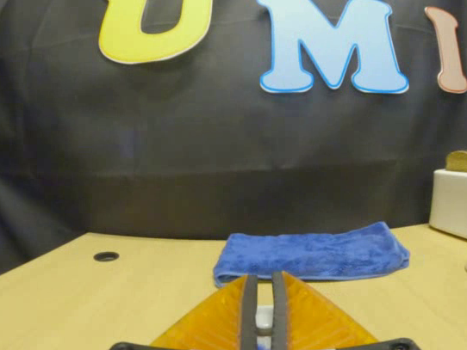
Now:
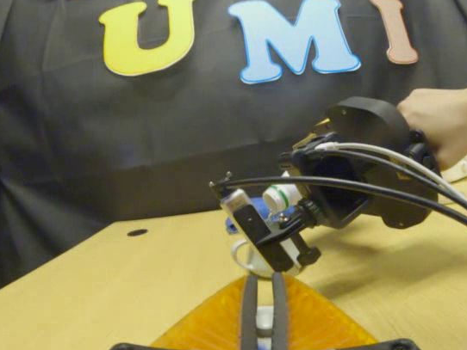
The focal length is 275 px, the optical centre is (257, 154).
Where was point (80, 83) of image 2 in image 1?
[68, 66]
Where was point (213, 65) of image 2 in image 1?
[228, 63]
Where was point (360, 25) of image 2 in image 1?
[412, 39]
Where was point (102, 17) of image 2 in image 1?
out of view
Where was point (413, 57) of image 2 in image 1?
[463, 86]
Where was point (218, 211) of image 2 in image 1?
[210, 241]
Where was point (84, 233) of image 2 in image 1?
[55, 239]
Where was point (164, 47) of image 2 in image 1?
[171, 33]
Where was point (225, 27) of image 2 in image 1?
[250, 18]
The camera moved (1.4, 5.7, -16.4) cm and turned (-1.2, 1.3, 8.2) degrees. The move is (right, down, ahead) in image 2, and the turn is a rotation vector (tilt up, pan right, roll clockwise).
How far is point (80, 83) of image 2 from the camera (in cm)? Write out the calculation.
Match in image 1: (68, 66)
Lens distortion: too large to triangulate
Depth by eye ≈ 74.4 cm
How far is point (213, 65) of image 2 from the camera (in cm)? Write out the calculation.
Match in image 1: (228, 63)
Lens distortion: too large to triangulate
Depth by eye ≈ 76.8 cm
